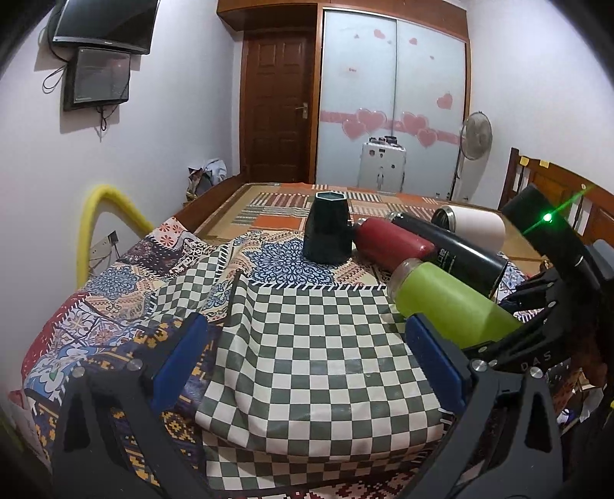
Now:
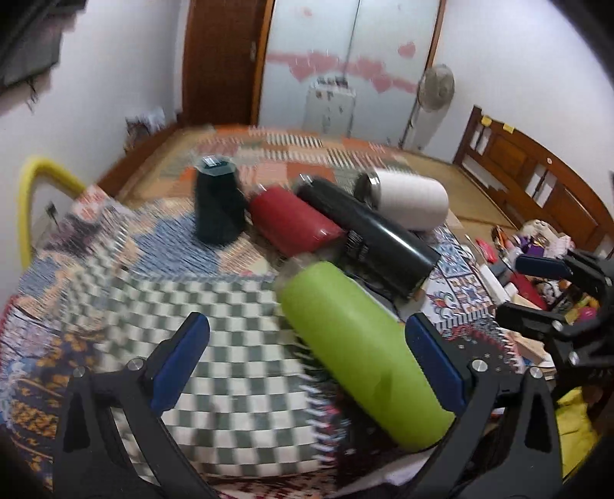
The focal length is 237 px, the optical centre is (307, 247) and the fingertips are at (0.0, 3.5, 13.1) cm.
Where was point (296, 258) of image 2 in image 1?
[405, 263]
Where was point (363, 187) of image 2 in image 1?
[438, 220]
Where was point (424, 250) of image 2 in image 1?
[497, 259]
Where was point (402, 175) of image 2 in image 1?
[468, 209]
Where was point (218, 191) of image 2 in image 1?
[331, 215]
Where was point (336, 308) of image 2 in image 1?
[447, 293]
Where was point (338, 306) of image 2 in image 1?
[448, 292]
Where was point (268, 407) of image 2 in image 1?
[398, 380]
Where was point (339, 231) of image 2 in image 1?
[432, 247]
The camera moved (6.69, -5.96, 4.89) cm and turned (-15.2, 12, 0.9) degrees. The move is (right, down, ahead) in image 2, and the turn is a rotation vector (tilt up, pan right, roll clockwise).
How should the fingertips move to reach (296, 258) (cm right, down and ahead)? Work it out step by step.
Match in image 1: (405, 263)
Lens distortion: small
With the camera's turn undone = (405, 263) rotated by (15.2, -12, -0.9) degrees = (351, 199)
Disparity in y = 199 - 258 = -59 px
Pixels from centre = 199 - 247 = -48 px
Depth = (focal length * move down - pixels from centre * move ahead) / disparity = (237 * (-5.96) - (-48) * 4.89) / (-59) = (-1412.52 - (-234.72)) / (-59) = -1177.8 / (-59) = 20.0 cm
Right of the camera = (x - centre x) * depth / focal length = (296 - 307) * 20.0 / 237 = -0.9 cm
Down from the camera = (y - centre y) * depth / focal length = (258 - 247) * 20.0 / 237 = 0.9 cm
From the fingertips = (right, down, depth) - fingertips = (-0.9, 0.9, 20.0) - (0.0, 3.5, 13.1) = (-0.9, -2.6, 6.9) cm
Between the fingers? no
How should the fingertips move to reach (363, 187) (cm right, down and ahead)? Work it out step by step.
Match in image 1: (438, 220)
Lens distortion: noticeable, but triangulation still works here
With the camera's turn undone = (438, 220) rotated by (15.2, -12, -0.9) degrees = (384, 156)
Disparity in y = 156 - 187 = -31 px
Pixels from centre = 156 - 247 = -91 px
Depth = (focal length * move down - pixels from centre * move ahead) / disparity = (237 * (-5.96) - (-91) * 4.89) / (-31) = (-1412.52 - (-444.99)) / (-31) = -967.53 / (-31) = 31.2 cm
Right of the camera: about 7.7 cm
Down from the camera: about -8.3 cm
From the fingertips = (right, down, depth) - fingertips = (7.7, -8.3, 31.2) - (0.0, 3.5, 13.1) = (7.7, -11.8, 18.1) cm
Between the fingers? no
